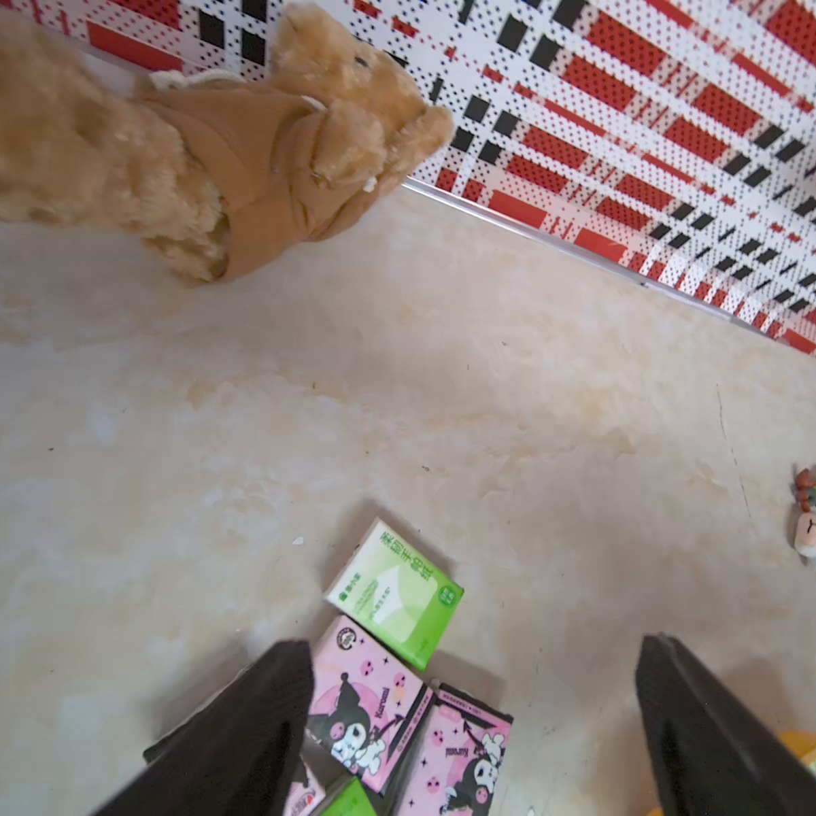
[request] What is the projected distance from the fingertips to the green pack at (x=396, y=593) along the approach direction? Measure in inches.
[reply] 5.5 inches
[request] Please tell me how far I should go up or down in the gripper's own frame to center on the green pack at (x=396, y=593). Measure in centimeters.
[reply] 13.7 centimeters down
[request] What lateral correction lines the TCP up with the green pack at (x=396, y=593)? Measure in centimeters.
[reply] 4.6 centimeters left
